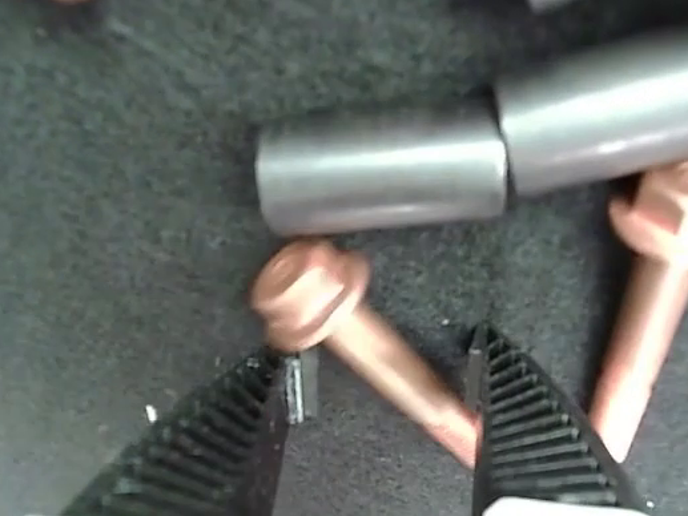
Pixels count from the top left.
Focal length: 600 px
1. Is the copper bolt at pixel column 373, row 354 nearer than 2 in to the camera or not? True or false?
false
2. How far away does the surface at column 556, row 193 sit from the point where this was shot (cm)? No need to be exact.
11 cm
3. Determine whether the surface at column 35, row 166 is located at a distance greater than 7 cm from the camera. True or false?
true
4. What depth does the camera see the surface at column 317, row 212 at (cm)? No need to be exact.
11 cm
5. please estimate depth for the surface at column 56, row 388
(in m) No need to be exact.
0.17 m
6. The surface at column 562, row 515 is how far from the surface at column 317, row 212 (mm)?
62 mm
